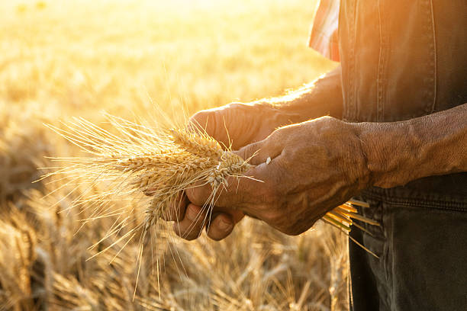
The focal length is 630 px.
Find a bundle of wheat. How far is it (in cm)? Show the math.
Position in the image: (158, 169)
Endpoints: (57, 158), (375, 224)
Apparent span = sqrt((375 - 57)**2 + (224 - 158)**2) = 325 px
True span ~ 30.0 cm
Distance = focal length * true span / apparent span = 630 * 30.0 / 325 = 58.2 cm
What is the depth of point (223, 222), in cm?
62.6
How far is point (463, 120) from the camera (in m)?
0.505
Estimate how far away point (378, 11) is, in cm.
56.8
